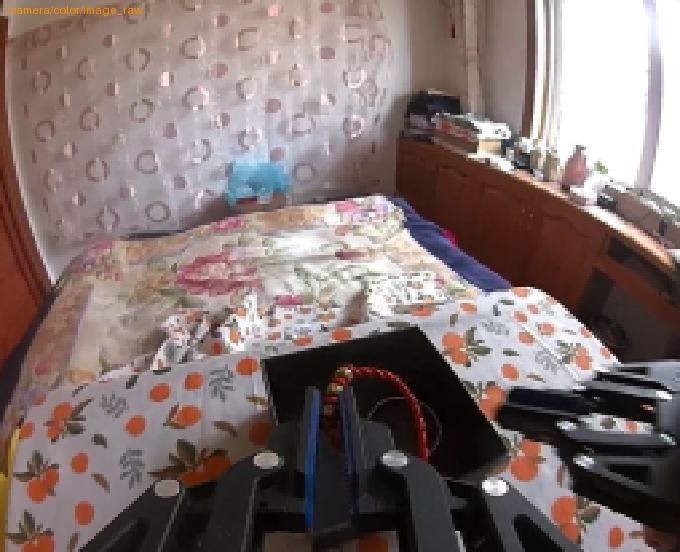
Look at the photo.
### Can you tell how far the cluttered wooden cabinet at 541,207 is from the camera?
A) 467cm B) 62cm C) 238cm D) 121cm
D

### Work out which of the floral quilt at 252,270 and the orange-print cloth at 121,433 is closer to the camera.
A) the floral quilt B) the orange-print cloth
B

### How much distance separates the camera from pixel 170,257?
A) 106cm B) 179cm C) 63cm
A

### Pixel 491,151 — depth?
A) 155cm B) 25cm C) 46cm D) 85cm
A

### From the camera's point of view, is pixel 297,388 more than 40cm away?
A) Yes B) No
B

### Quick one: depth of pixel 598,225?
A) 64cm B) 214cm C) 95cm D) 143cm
C

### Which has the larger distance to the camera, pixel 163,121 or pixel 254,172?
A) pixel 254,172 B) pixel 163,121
A

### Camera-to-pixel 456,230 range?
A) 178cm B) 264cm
A

